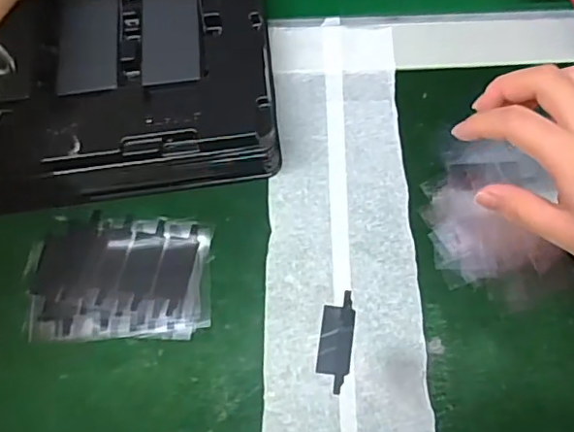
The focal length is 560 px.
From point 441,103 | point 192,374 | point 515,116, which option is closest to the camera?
point 515,116

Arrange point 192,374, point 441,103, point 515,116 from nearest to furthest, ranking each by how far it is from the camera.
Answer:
point 515,116 < point 192,374 < point 441,103

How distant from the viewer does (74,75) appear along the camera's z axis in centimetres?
35.3

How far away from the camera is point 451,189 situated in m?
0.352

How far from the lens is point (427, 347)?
321 millimetres

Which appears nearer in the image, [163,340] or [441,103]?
[163,340]

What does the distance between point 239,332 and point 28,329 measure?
0.393 feet

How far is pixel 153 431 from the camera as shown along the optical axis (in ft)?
1.045

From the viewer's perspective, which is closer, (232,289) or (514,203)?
(514,203)

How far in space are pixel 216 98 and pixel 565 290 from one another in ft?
0.777

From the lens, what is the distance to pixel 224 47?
1.147 feet

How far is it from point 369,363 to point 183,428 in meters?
0.105

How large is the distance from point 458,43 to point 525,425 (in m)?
0.257

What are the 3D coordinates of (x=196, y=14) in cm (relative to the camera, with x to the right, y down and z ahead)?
(-5.9, -13.3, 36.7)

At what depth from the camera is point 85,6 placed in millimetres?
373

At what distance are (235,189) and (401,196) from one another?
0.353 feet

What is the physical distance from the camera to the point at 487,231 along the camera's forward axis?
13.41 inches

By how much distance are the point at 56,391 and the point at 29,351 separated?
29 mm

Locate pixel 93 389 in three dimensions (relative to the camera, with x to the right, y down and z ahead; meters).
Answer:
(-0.103, 0.093, 0.328)

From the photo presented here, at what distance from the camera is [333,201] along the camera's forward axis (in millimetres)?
359

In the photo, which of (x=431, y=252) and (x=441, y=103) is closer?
(x=431, y=252)

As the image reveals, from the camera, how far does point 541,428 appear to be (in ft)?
0.971

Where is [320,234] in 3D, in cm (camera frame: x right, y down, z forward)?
(2.2, 1.1, 35.2)
